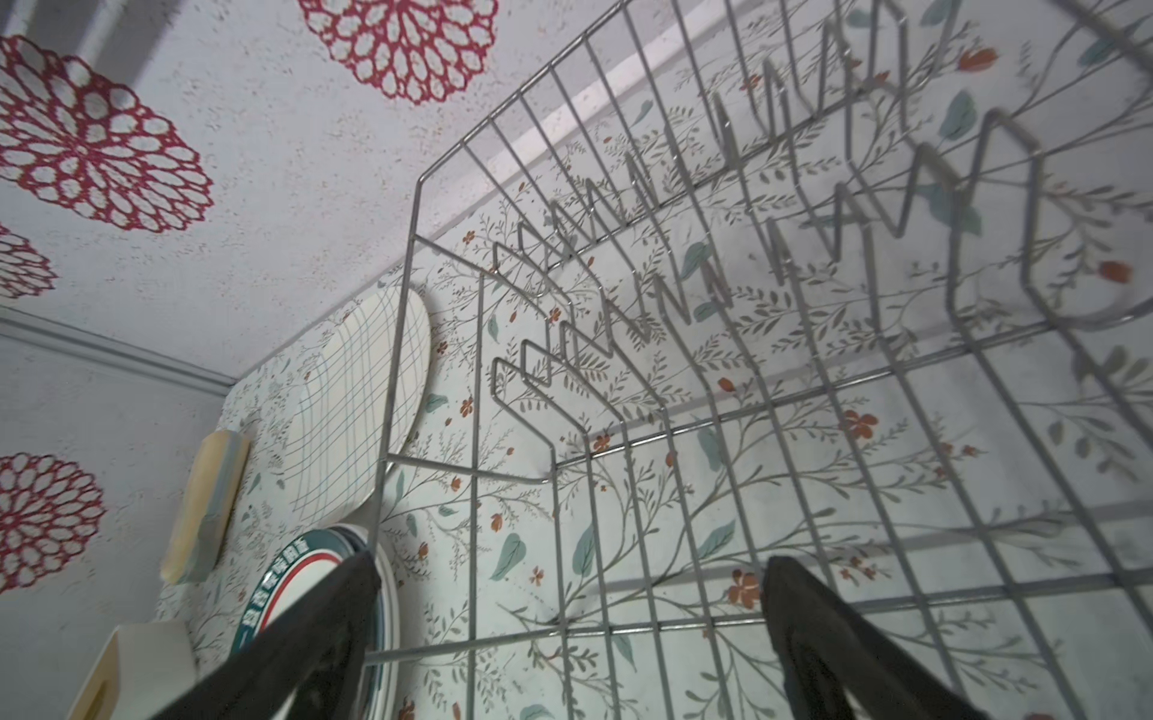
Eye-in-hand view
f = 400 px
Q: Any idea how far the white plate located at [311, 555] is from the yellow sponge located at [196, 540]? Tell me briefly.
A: Roughly 28.2 cm in a straight line.
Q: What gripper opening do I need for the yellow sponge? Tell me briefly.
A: Around 6.0 cm, I'd say.
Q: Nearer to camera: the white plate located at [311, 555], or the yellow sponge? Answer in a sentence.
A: The white plate is the nearer one.
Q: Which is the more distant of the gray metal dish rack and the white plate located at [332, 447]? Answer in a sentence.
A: My answer is the white plate.
